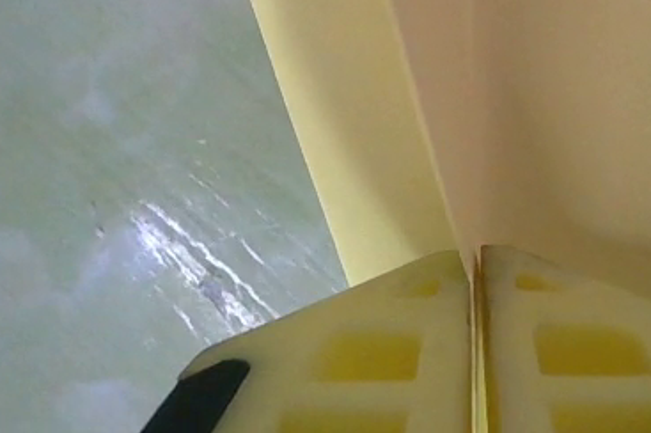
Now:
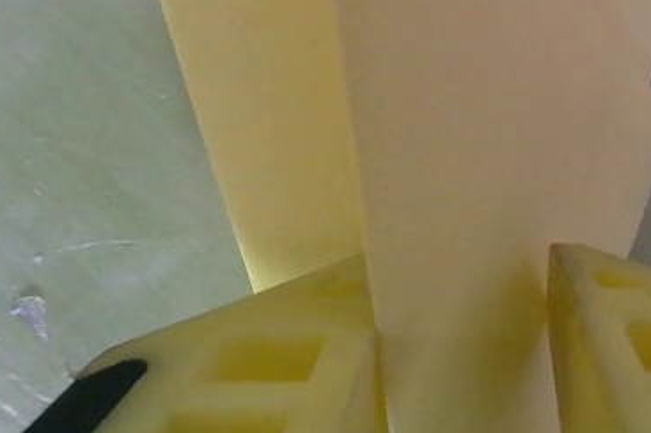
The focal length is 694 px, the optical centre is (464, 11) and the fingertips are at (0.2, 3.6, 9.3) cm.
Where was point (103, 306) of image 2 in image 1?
[266, 284]
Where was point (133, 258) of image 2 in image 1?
[285, 240]
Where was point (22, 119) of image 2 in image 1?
[189, 124]
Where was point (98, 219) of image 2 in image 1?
[253, 207]
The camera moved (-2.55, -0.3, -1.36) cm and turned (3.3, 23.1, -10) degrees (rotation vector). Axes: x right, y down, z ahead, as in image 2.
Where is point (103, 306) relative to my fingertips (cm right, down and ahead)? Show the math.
Same point in image 1: (266, 284)
Lens distortion: small
Corrected for the turn = (266, 284) rotated by (-3.3, -23.1, 10) degrees = (-178, 331)
Disparity in x = -178 − 103 = -281 px
Pixels from centre = -178 − 464 = -642 px
Depth = (focal length × move right − pixels from centre × move ahead) / disparity = (694 × (-2.55) − (-642) × (-1.36)) / (-281) = (-1769.7 − 873.12) / (-281) = -2642.82 / (-281) = 9.4 cm
Right of the camera = (x − centre x) × depth / focal length = (103 − 464) × 9.4 / 694 = -4.9 cm
Down from the camera = (y − centre y) × depth / focal length = (306 − 11) × 9.4 / 694 = 4.0 cm
Offset = (right, down, depth) − fingertips = (-4.9, 4.0, 9.4) − (0.2, 3.6, 9.3) = (-5.1, 0.4, 0.1) cm
Between the fingers? no
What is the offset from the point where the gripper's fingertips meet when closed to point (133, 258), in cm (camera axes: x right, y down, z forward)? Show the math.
Same point in image 1: (285, 240)
Lens distortion: small
Corrected for the turn = (285, 240) rotated by (-3.3, -23.1, 10) degrees = (-134, 274)
Disparity in x = -134 − 133 = -267 px
Pixels from centre = -134 − 464 = -598 px
Depth = (focal length × move right − pixels from centre × move ahead) / disparity = (694 × (-2.55) − (-598) × (-1.36)) / (-267) = (-1769.7 − 813.28) / (-267) = -2582.98 / (-267) = 9.7 cm
Right of the camera = (x − centre x) × depth / focal length = (133 − 464) × 9.7 / 694 = -4.6 cm
Down from the camera = (y − centre y) × depth / focal length = (258 − 11) × 9.7 / 694 = 3.5 cm
Offset = (right, down, depth) − fingertips = (-4.6, 3.5, 9.7) − (0.2, 3.6, 9.3) = (-4.8, -0.1, 0.4) cm
Between the fingers? maybe
